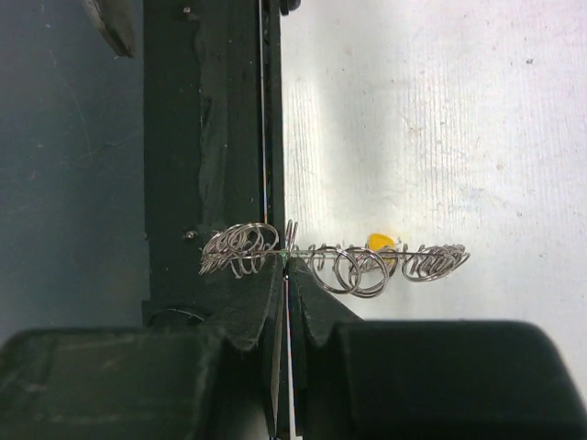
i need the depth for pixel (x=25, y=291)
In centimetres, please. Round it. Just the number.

43

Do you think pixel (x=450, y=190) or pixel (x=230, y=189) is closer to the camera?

pixel (x=450, y=190)

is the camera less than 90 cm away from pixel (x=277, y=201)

Yes.

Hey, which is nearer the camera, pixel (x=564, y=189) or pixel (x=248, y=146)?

pixel (x=564, y=189)

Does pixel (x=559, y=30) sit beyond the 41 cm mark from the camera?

No.

